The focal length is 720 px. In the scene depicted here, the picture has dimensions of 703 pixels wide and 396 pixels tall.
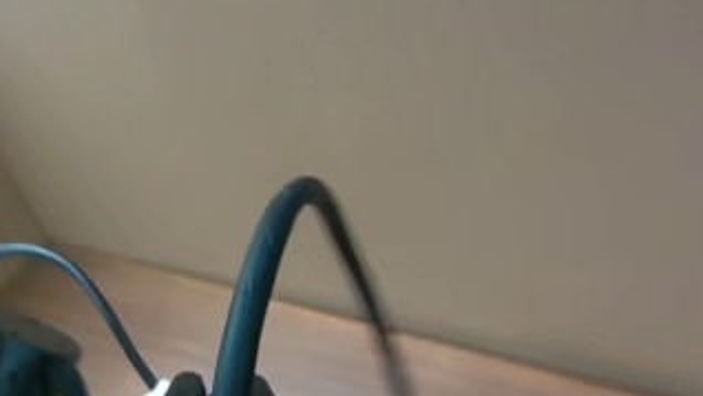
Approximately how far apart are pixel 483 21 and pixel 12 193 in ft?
2.494

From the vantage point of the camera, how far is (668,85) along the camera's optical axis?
1.570 feet

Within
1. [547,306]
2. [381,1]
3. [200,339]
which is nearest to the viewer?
[381,1]

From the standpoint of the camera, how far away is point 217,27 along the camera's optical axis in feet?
1.994

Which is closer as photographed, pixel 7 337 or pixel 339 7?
pixel 7 337

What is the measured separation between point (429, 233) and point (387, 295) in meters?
0.118

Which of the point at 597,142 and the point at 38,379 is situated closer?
the point at 38,379

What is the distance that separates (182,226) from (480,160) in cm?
41.1

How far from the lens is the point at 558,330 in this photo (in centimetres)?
68.4

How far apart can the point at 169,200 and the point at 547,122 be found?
0.461m

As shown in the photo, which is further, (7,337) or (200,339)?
(200,339)

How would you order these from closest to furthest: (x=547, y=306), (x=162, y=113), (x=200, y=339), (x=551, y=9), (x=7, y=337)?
(x=7, y=337)
(x=551, y=9)
(x=547, y=306)
(x=162, y=113)
(x=200, y=339)

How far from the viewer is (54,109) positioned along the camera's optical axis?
812mm

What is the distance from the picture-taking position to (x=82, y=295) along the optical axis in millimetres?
948

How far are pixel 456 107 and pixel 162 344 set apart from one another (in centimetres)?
48.5

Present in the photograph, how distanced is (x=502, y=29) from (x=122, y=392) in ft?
1.907

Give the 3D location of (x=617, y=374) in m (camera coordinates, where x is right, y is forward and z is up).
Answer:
(0.228, 0.689, -0.153)

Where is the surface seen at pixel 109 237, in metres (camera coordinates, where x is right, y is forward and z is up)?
(-0.338, 0.969, -0.057)

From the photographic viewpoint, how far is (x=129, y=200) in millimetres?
874

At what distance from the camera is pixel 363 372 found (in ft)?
2.483

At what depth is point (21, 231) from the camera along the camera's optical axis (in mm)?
1002

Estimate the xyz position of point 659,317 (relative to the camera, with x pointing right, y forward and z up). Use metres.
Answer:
(0.237, 0.621, -0.092)

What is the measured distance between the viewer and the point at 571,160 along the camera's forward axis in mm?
551
